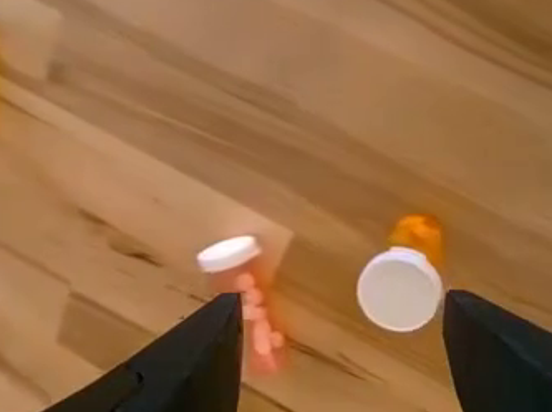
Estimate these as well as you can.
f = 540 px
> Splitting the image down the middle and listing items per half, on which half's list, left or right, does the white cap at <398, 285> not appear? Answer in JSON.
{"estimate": "left"}
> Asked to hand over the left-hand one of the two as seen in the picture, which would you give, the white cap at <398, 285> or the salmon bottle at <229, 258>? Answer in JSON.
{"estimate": "the salmon bottle"}
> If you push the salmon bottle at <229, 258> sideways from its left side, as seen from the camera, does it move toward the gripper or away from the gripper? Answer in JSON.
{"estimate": "toward the gripper"}
